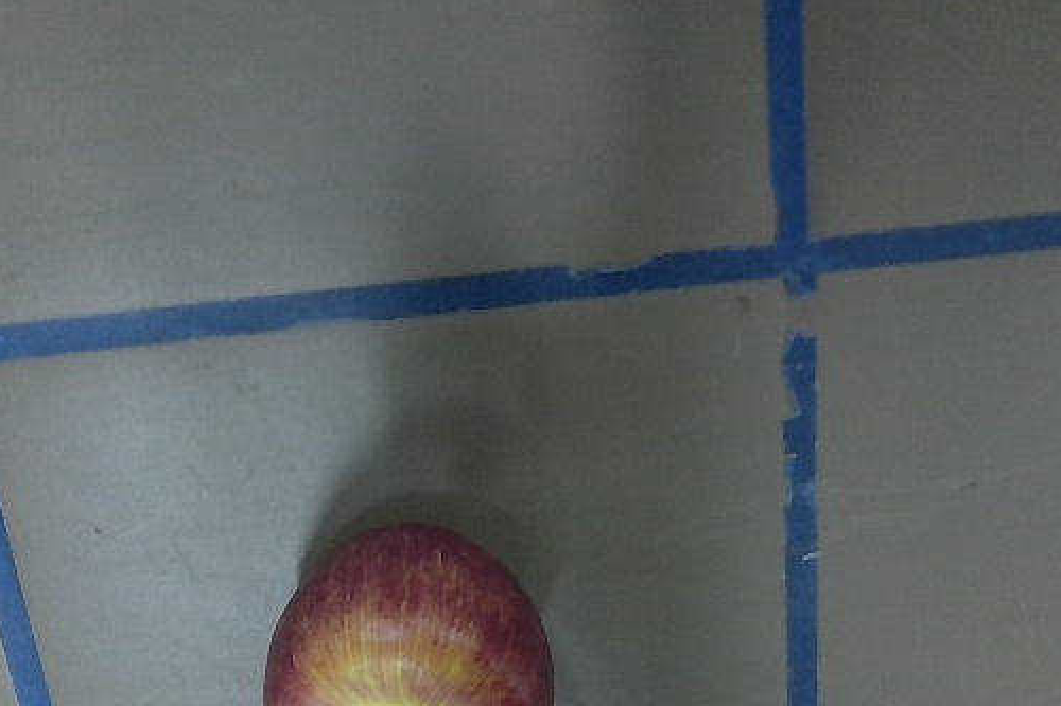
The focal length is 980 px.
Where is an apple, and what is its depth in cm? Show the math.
Location: (406, 683)
Endpoints: (266, 682), (552, 682)
Size in the image = 552 - 266 = 286 px
True size: about 7.5 cm
Depth = focal length * true size / size in the image = 980 * 7.5 / 286 = 25.7 cm
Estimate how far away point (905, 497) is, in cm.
29.7
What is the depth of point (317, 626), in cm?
25.0
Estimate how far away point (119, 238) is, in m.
0.263
